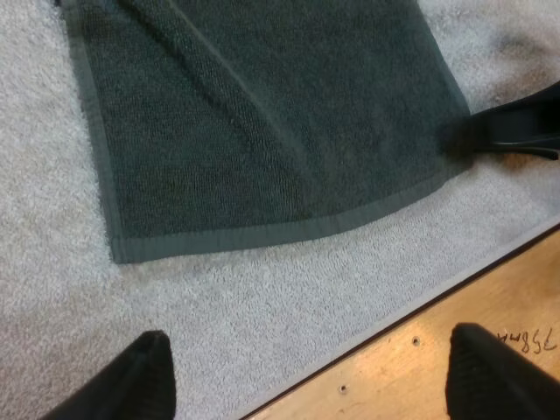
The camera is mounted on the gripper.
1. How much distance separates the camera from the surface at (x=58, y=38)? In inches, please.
About 11.9 inches.
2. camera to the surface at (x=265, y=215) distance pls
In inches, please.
About 13.4 inches.
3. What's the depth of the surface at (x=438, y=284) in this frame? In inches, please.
About 15.7 inches.
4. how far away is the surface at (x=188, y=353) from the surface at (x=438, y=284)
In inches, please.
About 7.6 inches.
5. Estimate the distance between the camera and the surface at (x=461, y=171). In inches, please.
About 16.6 inches.
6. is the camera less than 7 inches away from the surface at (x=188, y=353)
No.
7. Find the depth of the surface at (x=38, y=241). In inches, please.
About 11.1 inches.
